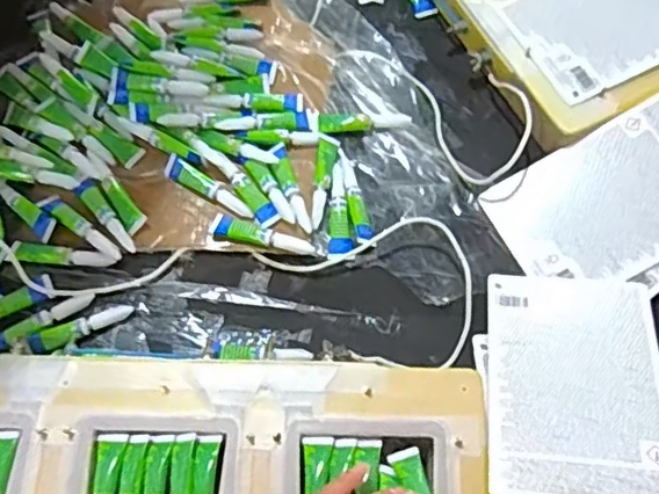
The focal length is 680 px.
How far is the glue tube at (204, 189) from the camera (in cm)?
53.7
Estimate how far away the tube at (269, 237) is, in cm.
52.4
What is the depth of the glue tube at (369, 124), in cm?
56.8
